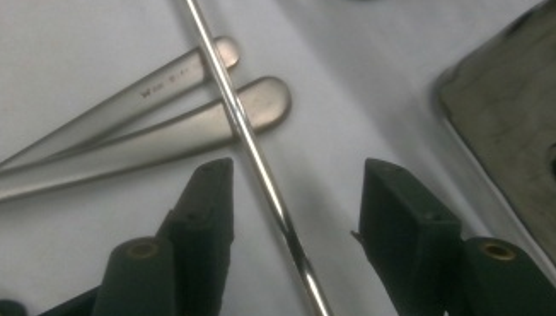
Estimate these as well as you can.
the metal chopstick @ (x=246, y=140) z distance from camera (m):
0.132
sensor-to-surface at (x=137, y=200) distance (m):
0.128
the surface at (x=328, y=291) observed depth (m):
0.130
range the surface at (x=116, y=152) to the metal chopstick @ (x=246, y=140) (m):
0.044
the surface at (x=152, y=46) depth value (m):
0.135
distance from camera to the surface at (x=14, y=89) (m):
0.129
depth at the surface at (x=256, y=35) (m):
0.138
